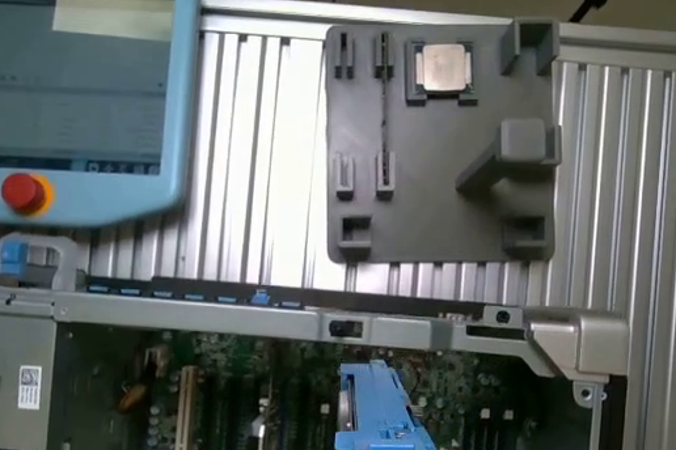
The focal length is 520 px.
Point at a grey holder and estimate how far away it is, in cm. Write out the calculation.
Pixel: (443, 134)
Edge pixels: (442, 26), (445, 260)
Span in the image = √((445 − 442)² + (260 − 26)²) = 234 px
Real span ≈ 21.5 cm
Distance from the camera = focal length × real span ÷ span in the image = 520 × 21.5 ÷ 234 = 47.8 cm
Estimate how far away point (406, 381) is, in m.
0.451
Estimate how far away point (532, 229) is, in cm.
44.4
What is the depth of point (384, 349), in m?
0.442
